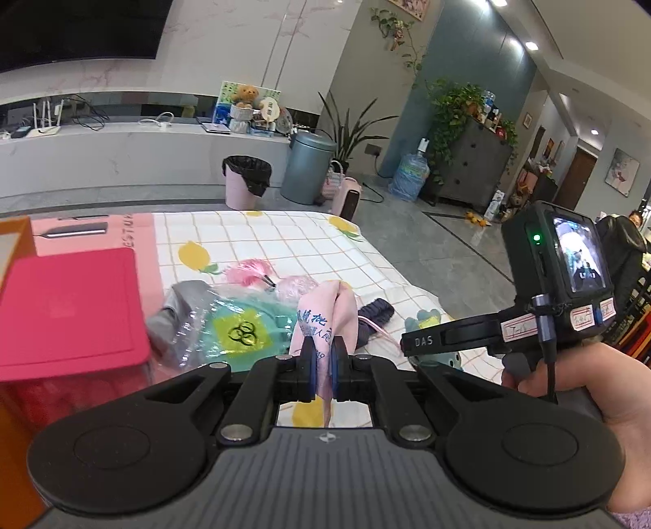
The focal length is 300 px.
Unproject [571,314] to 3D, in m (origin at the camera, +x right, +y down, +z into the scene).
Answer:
(0.121, 0.022, 0.112)

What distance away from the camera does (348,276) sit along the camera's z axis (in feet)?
1.594

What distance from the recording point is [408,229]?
1968mm

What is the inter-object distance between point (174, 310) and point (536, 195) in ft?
18.175

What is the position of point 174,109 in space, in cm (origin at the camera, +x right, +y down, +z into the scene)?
(-87.7, -93.8, 142.1)

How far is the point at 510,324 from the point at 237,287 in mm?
305

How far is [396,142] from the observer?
242.1 cm

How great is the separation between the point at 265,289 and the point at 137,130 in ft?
4.622

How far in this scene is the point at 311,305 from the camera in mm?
141

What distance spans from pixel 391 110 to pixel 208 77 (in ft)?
4.810

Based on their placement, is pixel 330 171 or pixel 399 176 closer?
pixel 330 171

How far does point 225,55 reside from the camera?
1344 millimetres

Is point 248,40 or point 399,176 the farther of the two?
point 399,176

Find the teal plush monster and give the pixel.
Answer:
[423, 319]

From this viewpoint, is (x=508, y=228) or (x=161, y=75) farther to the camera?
(x=161, y=75)

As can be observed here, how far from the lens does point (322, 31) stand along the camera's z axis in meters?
1.504

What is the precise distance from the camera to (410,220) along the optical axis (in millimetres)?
2155

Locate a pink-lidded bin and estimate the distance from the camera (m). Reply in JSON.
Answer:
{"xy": [69, 309], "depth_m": 0.141}

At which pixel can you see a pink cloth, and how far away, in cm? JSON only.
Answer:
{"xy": [325, 309], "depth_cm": 13.9}

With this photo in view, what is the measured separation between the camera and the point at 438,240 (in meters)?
2.015
